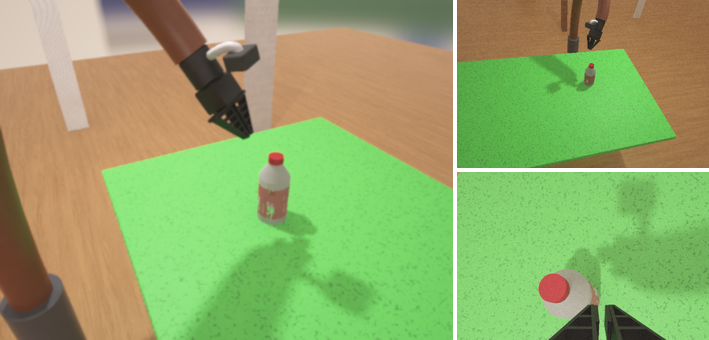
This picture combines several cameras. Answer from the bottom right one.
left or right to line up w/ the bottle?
Left.

